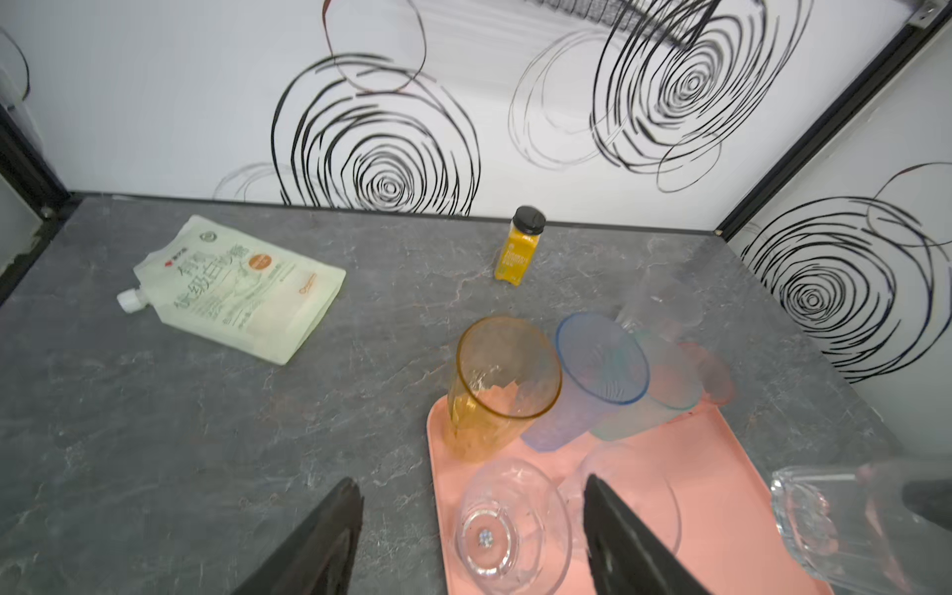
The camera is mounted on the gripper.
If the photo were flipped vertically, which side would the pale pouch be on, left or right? left
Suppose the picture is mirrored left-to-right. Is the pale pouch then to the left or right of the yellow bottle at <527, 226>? right
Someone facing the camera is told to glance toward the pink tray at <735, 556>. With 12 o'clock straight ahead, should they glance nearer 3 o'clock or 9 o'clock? 9 o'clock
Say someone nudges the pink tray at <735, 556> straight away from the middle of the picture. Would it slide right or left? right
